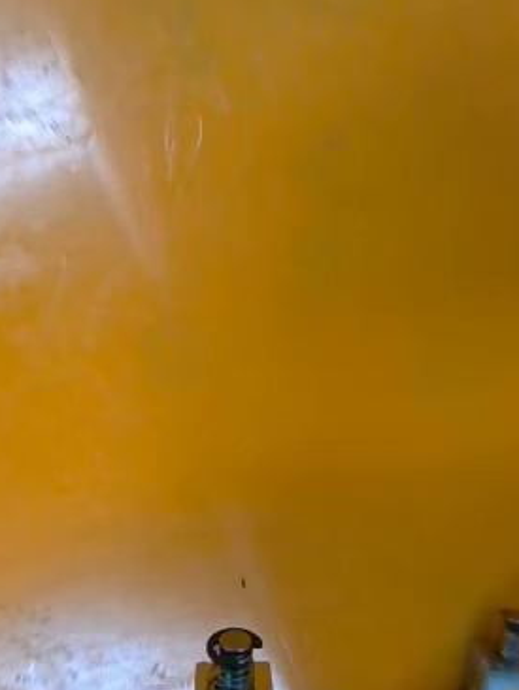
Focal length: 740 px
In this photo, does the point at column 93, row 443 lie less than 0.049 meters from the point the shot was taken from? no
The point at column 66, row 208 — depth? around 0.110 meters
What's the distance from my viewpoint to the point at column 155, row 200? around 0.111 meters
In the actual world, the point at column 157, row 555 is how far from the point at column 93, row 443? around 0.023 meters
